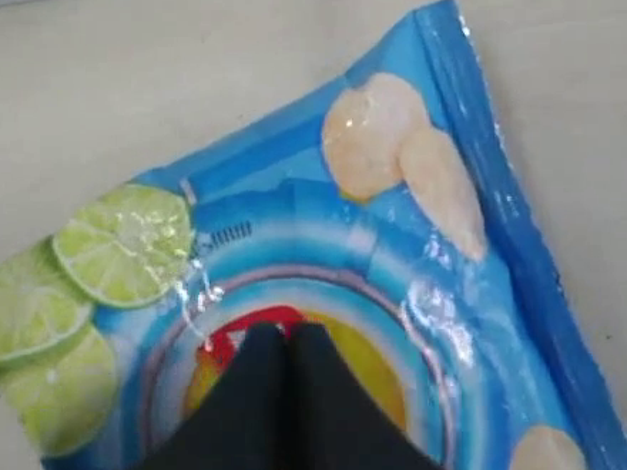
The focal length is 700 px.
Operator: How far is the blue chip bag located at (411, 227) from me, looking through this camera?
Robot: Approx. 14.3 cm
